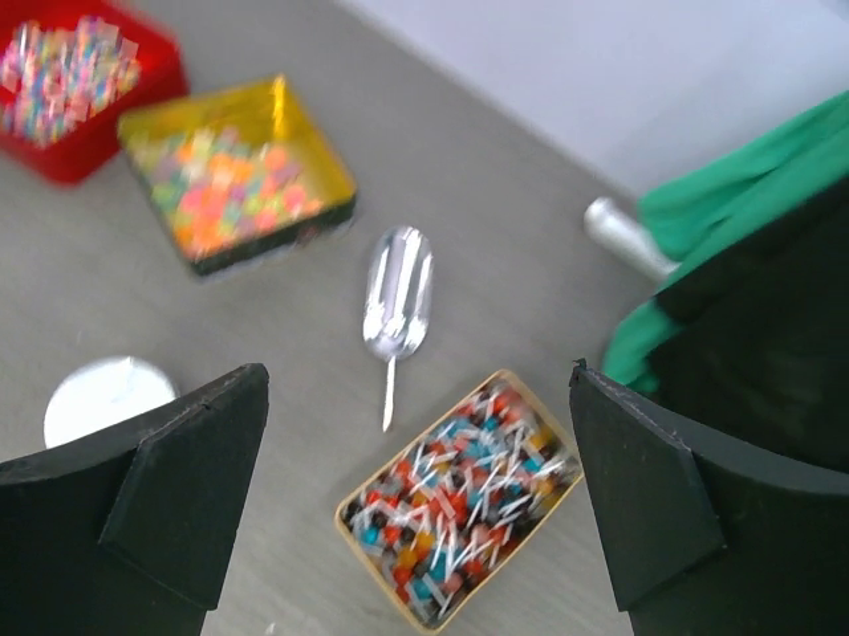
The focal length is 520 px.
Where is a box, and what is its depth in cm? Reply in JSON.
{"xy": [520, 490], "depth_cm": 44.8}
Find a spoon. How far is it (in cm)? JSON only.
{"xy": [395, 317], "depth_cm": 47.0}
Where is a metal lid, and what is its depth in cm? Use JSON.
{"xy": [113, 390], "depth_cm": 36.7}
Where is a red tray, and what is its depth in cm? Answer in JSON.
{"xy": [69, 159], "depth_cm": 46.8}
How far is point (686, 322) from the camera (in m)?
0.37
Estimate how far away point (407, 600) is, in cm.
39.9
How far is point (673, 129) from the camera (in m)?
0.57
